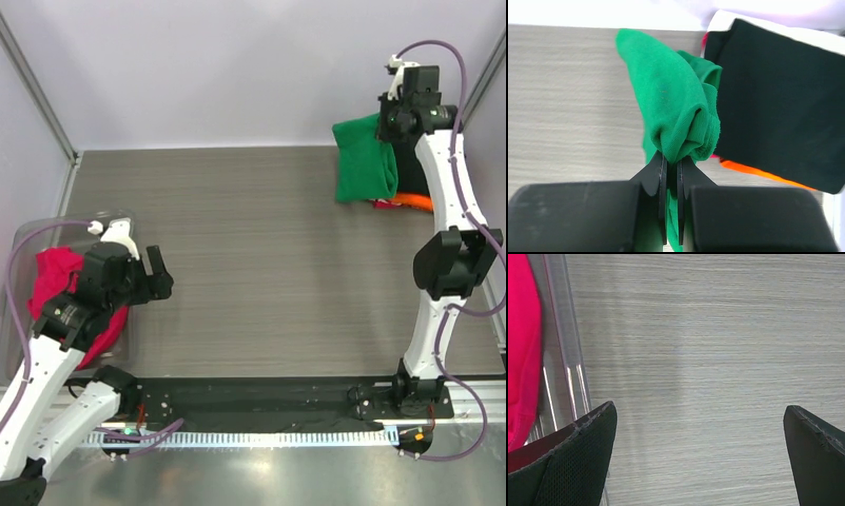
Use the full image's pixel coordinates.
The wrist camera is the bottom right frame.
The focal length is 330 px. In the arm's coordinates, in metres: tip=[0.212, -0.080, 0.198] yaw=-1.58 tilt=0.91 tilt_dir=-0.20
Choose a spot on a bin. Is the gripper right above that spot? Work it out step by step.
Bin: pixel (558, 334)
Going straight down, the gripper lands at: (660, 389)
Error right in the image: about -0.093 m
Error up in the image: about 0.052 m
Image right, in the arm's axes = (cos(yaw), sin(yaw)) = (cos(-1.58), sin(-1.58)) = (-0.009, -1.000)
Image up, in the arm's axes = (-sin(yaw), cos(yaw)) = (1.000, -0.009)
Move = error right * image right + error up * image up = -0.093 * (-0.009, -1.000) + 0.052 * (1.000, -0.009) = (0.053, 0.093) m
Target = tip + move = (0.212, -0.080) + (0.053, 0.093) = (0.265, 0.013) m
Distance to move = sqrt(0.053^2 + 0.093^2) = 0.107 m
Lined up (within 0.02 m)? 0.107 >= 0.02, so no
